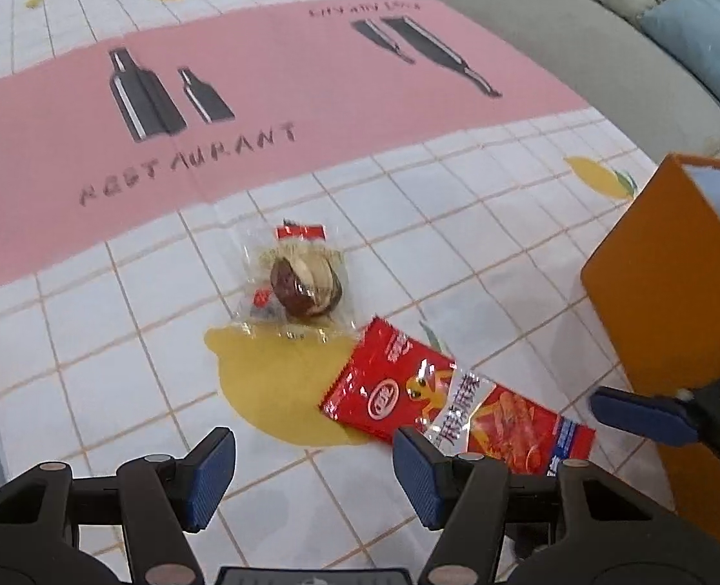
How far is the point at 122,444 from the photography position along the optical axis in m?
0.201

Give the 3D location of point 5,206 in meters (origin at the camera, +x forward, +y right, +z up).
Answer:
(0.270, -0.248, 0.066)

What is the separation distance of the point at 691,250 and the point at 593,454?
0.413 feet

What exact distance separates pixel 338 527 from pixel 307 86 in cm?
34.4

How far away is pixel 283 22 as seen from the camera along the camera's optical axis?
465 millimetres

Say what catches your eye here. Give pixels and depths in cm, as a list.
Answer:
- orange box [658,305]: 24.7 cm

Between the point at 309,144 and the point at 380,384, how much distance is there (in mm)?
194

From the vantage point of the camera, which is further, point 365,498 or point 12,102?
point 12,102

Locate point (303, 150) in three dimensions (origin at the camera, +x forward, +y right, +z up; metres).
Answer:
(0.337, -0.039, 0.103)

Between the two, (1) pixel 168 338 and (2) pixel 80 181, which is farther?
(2) pixel 80 181

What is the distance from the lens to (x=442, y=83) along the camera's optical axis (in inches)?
17.00

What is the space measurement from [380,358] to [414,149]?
18.6 cm

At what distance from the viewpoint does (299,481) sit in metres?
0.207

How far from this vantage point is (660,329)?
24.6cm

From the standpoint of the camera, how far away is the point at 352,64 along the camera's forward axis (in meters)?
0.425

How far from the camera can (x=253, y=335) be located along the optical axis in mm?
245

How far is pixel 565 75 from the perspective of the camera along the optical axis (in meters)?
0.516

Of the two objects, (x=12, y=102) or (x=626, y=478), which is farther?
(x=12, y=102)
